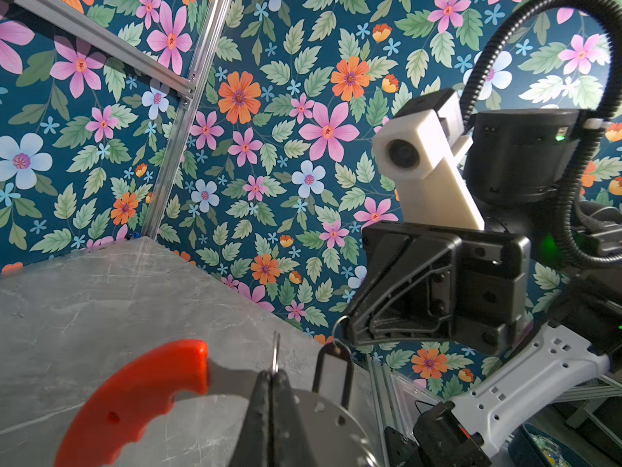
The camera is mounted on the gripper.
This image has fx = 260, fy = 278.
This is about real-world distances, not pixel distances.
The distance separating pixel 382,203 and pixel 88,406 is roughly 655 mm.
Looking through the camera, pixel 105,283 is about 468 mm away.
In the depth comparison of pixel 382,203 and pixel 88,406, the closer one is pixel 88,406.
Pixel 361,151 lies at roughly 663 mm from the camera.
